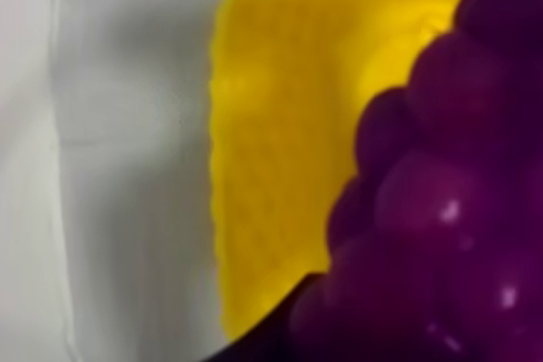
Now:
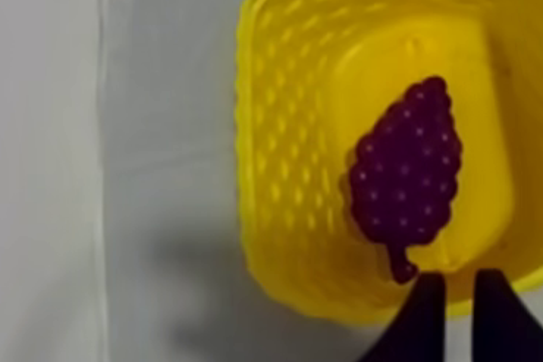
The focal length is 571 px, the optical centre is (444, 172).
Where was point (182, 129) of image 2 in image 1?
[146, 94]
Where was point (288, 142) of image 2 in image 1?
[271, 165]
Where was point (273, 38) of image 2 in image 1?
[258, 36]
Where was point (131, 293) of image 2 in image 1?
[93, 274]
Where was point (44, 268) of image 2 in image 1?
out of view
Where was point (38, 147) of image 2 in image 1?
out of view
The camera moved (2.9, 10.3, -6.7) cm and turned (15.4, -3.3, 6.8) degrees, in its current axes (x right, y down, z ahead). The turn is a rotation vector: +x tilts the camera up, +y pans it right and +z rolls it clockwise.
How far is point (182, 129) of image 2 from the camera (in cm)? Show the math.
Match in image 1: (146, 94)
Lens distortion: too large to triangulate
Depth by eye: about 43.3 cm
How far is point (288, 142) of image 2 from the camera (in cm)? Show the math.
Match in image 1: (271, 165)
Lens distortion: too large to triangulate
Depth by eye: about 35.2 cm
